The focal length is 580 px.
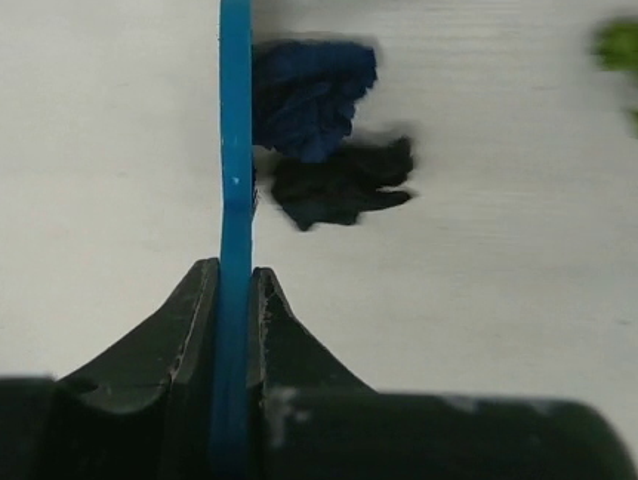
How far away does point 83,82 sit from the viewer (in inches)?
9.11

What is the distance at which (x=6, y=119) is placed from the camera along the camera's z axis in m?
0.252

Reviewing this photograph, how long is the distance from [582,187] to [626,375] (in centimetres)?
11.6

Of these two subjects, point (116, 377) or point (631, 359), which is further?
point (631, 359)

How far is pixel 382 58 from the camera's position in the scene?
205 mm

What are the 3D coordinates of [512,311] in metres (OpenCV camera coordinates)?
(0.088, 0.032, 0.278)

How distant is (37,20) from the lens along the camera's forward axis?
215 millimetres

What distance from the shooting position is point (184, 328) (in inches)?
3.76

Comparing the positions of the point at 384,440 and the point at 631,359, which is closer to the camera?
the point at 384,440

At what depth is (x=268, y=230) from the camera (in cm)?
27.0

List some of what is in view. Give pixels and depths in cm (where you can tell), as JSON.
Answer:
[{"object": "thin blue brush", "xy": [233, 132]}, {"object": "black scrap", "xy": [341, 182], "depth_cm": 22.6}, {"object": "dark blue scrap", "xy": [311, 94], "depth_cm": 20.5}]

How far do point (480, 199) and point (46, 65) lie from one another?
186 millimetres

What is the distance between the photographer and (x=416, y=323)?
0.296 m

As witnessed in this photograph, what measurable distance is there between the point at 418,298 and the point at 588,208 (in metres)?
0.085

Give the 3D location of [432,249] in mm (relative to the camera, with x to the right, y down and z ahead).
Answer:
(49, 4, 261)

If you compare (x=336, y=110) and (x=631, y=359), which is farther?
(x=631, y=359)

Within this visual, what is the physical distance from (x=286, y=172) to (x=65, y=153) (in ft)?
0.359

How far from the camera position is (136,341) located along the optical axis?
0.294ft
